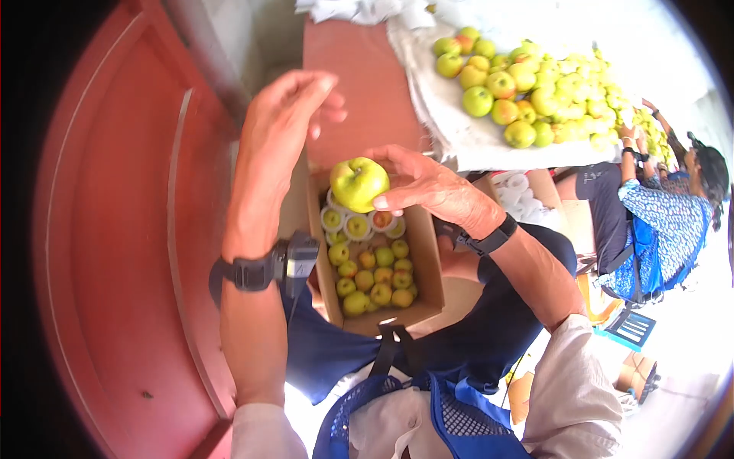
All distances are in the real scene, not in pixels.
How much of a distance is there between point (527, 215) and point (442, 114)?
47.1 centimetres

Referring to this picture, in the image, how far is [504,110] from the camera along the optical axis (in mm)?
393

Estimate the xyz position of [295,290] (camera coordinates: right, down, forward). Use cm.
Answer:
(-10.2, 5.8, 23.8)

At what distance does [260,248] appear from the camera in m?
0.186

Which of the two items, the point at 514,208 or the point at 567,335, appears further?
the point at 514,208

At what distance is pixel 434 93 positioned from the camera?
16.12 inches

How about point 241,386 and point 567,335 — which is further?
point 567,335

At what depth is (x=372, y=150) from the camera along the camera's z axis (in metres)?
0.289

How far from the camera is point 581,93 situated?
1.488ft

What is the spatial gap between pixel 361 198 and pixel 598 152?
763mm

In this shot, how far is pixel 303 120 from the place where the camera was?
0.165 meters

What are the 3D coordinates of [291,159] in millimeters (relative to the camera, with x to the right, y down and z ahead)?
(-80, -64, 173)

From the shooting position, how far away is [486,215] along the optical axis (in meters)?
0.269

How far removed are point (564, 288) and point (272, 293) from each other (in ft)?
1.220

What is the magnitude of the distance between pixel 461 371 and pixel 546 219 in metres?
0.576

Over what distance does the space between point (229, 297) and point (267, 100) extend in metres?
0.184

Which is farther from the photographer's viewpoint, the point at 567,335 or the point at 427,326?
the point at 427,326

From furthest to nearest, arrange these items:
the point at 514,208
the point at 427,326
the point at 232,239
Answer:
the point at 427,326, the point at 514,208, the point at 232,239

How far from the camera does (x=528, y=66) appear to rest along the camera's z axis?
0.365 metres

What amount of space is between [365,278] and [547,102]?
686 millimetres

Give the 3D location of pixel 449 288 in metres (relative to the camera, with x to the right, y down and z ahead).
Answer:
(0.215, 0.182, 0.802)

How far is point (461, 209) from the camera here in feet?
0.869

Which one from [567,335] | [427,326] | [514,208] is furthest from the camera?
[427,326]
